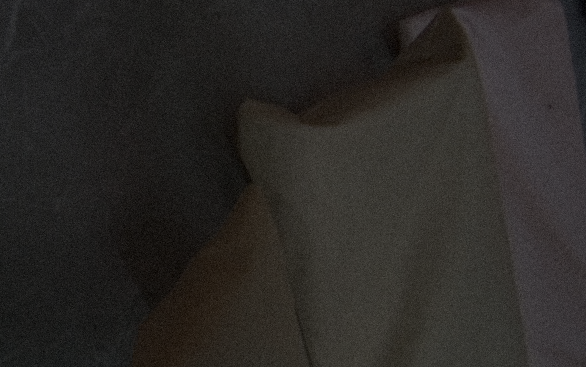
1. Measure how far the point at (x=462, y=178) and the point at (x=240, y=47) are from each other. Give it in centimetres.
8.1 cm
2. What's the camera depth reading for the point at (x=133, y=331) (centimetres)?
13.9 cm
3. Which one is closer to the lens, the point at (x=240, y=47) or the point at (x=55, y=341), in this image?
the point at (x=55, y=341)
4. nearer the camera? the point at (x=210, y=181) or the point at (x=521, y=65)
the point at (x=210, y=181)
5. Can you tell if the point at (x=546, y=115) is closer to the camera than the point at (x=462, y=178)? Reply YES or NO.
NO
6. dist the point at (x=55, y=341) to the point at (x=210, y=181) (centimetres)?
7.0 cm
